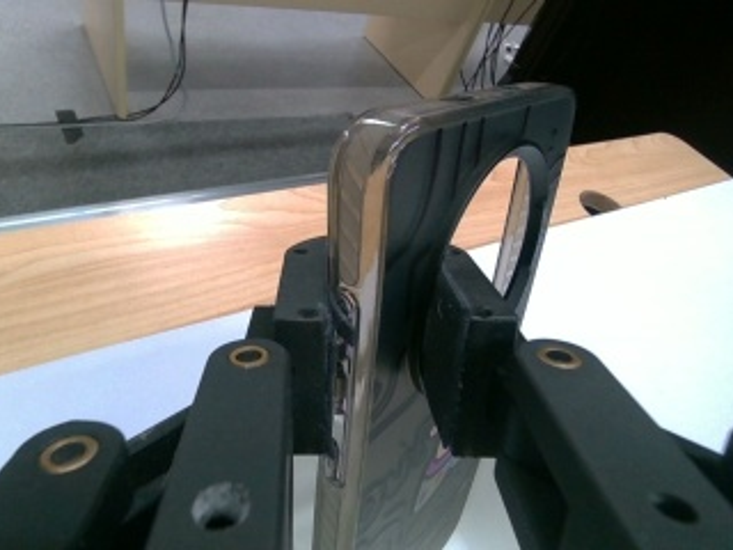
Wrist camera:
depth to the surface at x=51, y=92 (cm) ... 136.5
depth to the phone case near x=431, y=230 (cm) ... 8.7
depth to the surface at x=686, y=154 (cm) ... 61.6
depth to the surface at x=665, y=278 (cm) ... 39.5
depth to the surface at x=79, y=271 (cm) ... 25.9
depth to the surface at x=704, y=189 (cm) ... 51.9
